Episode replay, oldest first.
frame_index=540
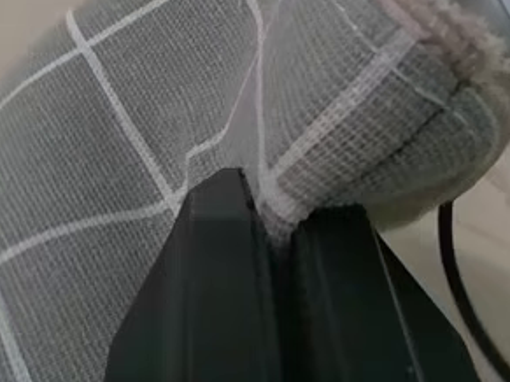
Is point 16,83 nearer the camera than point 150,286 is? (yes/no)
No
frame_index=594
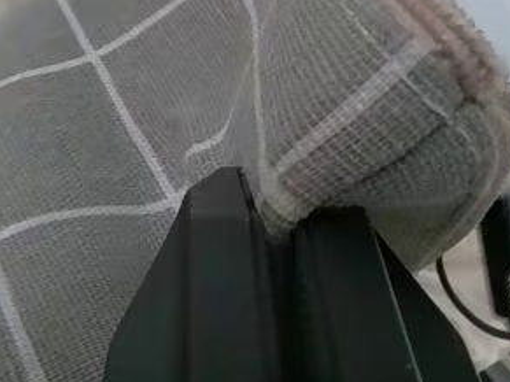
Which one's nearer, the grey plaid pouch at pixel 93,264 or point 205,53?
The grey plaid pouch at pixel 93,264
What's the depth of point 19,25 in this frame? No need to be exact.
About 167 millimetres
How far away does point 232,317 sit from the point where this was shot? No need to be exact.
About 65 millimetres
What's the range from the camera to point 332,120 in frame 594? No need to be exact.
About 75 millimetres
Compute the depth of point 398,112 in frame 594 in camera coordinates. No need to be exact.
About 74 millimetres
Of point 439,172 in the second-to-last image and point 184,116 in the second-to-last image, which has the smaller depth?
Point 439,172 in the second-to-last image
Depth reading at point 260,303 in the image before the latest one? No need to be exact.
About 66 millimetres
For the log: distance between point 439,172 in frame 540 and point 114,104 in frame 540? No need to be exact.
About 67 millimetres
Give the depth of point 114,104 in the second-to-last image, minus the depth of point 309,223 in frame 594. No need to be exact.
49 millimetres
